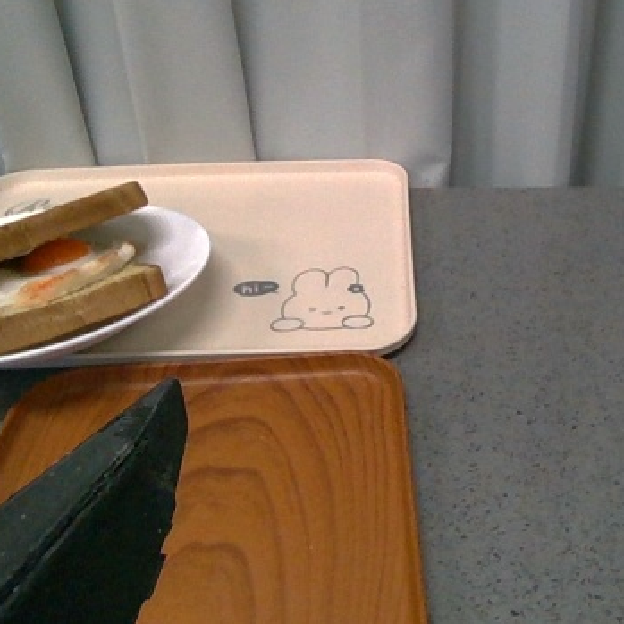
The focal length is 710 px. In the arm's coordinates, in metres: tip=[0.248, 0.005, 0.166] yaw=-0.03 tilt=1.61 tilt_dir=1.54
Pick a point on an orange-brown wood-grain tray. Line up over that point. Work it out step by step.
Orange-brown wood-grain tray: pixel (292, 553)
Where the gripper would land: below the picture
Error right in the picture ≈ -0.068 m
Error up in the picture ≈ 0.144 m
Picture right, in the arm's axes = (cos(yaw), sin(yaw)) = (cos(-0.03), sin(-0.03)) = (1.000, -0.030)
Picture up, in the arm's axes = (-sin(yaw), cos(yaw)) = (0.030, 1.000)
Move = error right × picture right + error up × picture up = -0.068 × (1.000, -0.030) + 0.144 × (0.030, 1.000) = (-0.064, 0.146) m
Target = tip + move = (0.248, 0.005) + (-0.064, 0.146) = (0.184, 0.151) m
Length of the move = √((-0.064)² + 0.146²) = 0.159 m
Lined up already (within 0.02 m)? 0.159 ≥ 0.02, so no
